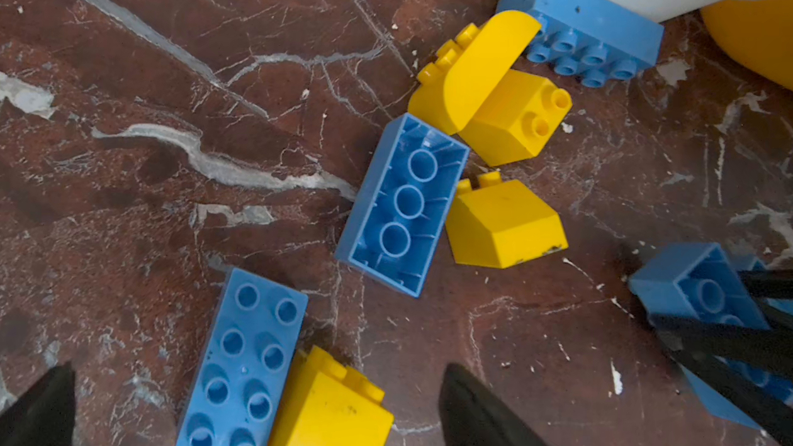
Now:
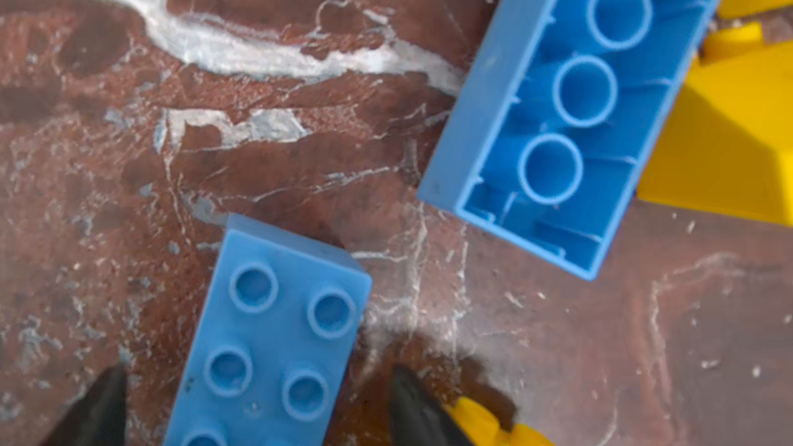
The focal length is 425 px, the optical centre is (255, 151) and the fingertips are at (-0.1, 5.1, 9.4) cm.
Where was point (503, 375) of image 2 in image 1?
[388, 369]
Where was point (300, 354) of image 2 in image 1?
[271, 334]
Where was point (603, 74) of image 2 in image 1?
[417, 194]
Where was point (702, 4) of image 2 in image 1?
[458, 163]
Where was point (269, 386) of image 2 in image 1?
[254, 352]
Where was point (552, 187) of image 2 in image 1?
[397, 249]
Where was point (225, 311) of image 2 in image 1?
[232, 309]
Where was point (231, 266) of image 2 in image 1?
[236, 285]
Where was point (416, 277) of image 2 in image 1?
[336, 306]
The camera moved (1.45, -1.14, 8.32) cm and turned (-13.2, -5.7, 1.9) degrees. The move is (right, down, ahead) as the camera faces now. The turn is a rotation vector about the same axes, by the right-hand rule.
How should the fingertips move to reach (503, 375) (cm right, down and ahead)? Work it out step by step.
Same point in image 1: (388, 369)
Lens distortion: small
Without the rotation = (388, 369) rotated by (13.2, 5.7, -1.9) degrees = (428, 257)
Shift in y = 257 - 375 = -118 px
Pixels from centre = 257 - 151 = 106 px
Depth = (focal length · move down - pixels from centre · move ahead) / shift = (425 · (-1.14) - 106 · 8.32) / (-118) = (-484.5 - 881.92) / (-118) = -1366.42 / (-118) = 11.6 cm
Right of the camera ≈ 6.8 cm
Down from the camera ≈ 5.8 cm
Offset = (right, down, depth) - fingertips = (6.8, 5.8, 11.6) - (-0.1, 5.1, 9.4) = (6.9, 0.7, 2.2) cm
Would closing now pinch that exact spot? no
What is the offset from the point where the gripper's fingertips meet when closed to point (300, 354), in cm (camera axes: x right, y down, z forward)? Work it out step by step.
Same point in image 1: (271, 334)
Lens distortion: small
Without the rotation = (271, 334) rotated by (13.2, 5.7, -1.9) degrees = (315, 226)
Shift in y = 226 - 354 = -128 px
Pixels from centre = 226 - 151 = 75 px
Depth = (focal length · move down - pixels from centre · move ahead) / shift = (425 · (-1.14) - 75 · 8.32) / (-128) = (-484.5 - 624) / (-128) = -1108.5 / (-128) = 8.7 cm
Right of the camera ≈ 0.9 cm
Down from the camera ≈ 3.9 cm
Offset = (right, down, depth) - fingertips = (0.9, 3.9, 8.7) - (-0.1, 5.1, 9.4) = (1.0, -1.2, -0.7) cm
Would closing now pinch that exact spot? maybe
